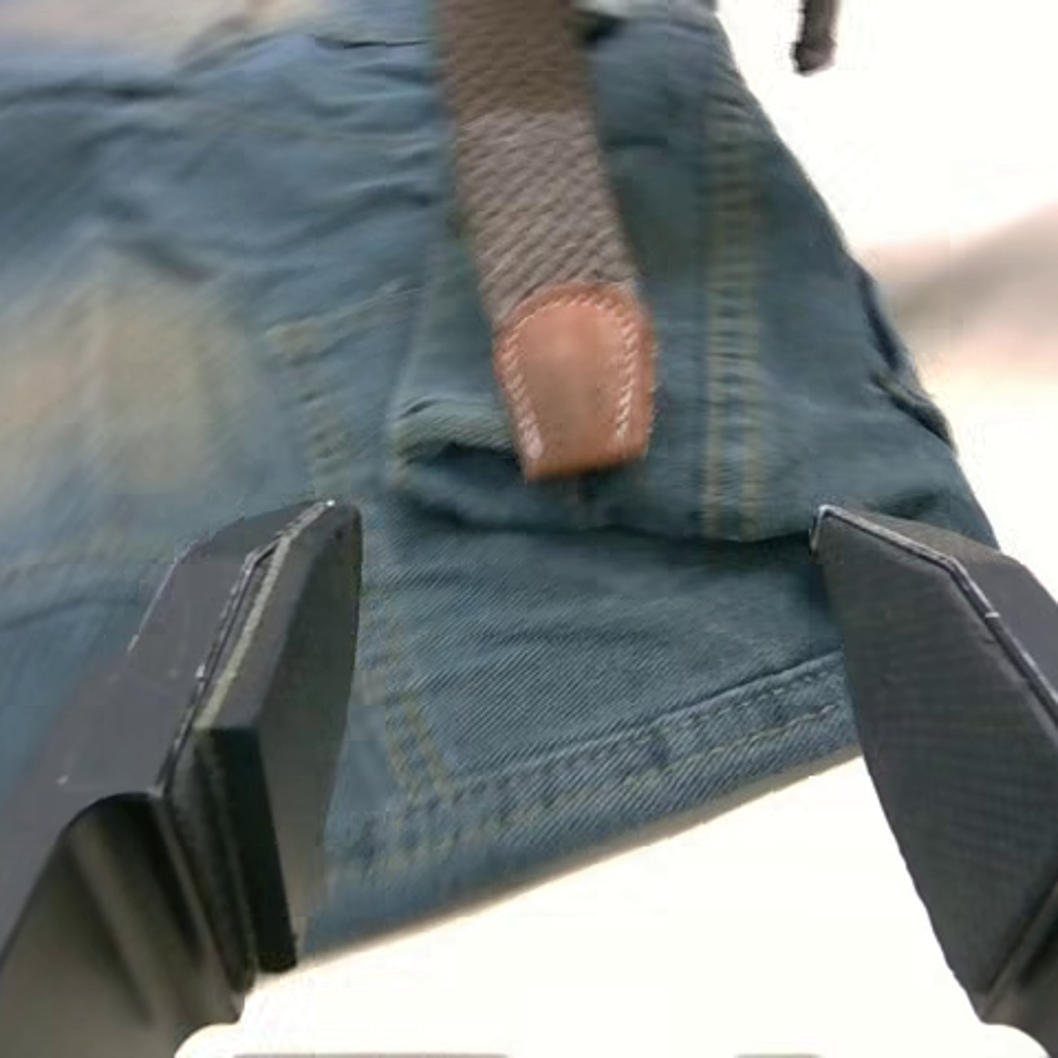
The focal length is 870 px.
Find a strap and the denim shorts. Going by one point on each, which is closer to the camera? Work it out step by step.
Strap: at (558, 281), depth ~ 19.5 cm
Denim shorts: at (153, 298), depth ~ 24.5 cm
Compare the depths: 19.5 < 24.5
Answer: strap
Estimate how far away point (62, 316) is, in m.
0.243
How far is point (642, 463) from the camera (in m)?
0.183
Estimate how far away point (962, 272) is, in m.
0.252
